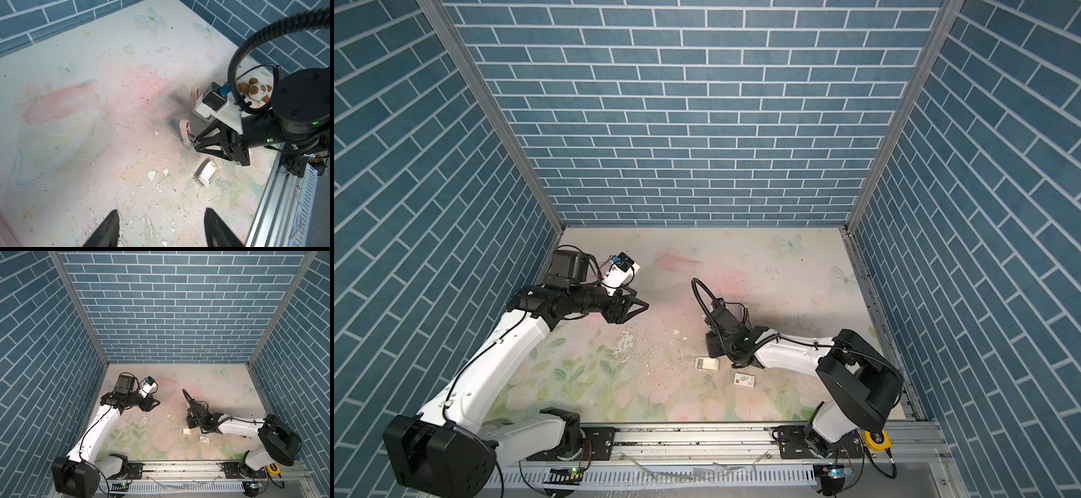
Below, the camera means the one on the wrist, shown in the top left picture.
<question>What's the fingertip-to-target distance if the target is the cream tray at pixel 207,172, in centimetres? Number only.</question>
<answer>27.7</answer>
